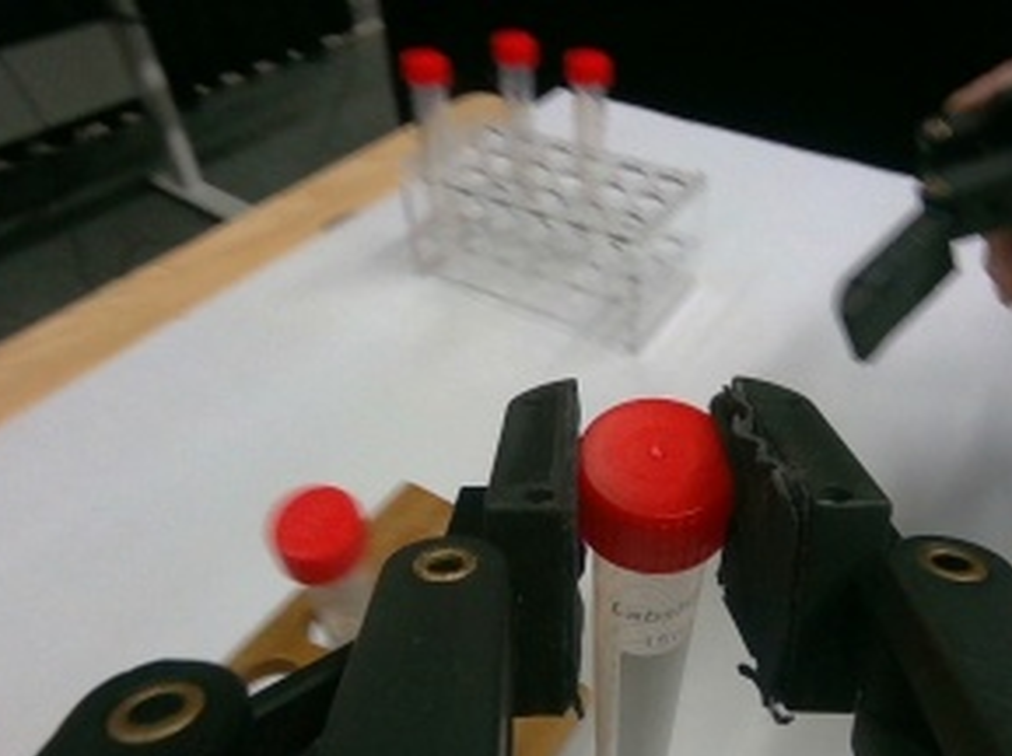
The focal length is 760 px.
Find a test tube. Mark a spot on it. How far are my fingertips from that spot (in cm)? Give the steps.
Where the fingertips would meet: at (646, 471), depth ≈ 11.4 cm
Test tube: at (320, 533), depth ≈ 16.8 cm
Forward = object depth - fingertip depth = 16.8 - 11.4 = 5.4 cm
Right of the fingertips ≈ -6.7 cm
Down from the fingertips ≈ 1.7 cm
Straight-line distance = sqrt(forward^2 + right^2 + down^2) = sqrt(5.4^2 + (-6.7)^2 + 1.7^2) = 8.8 cm
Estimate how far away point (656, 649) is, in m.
0.102
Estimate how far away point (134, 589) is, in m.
0.310
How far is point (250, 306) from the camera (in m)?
0.450
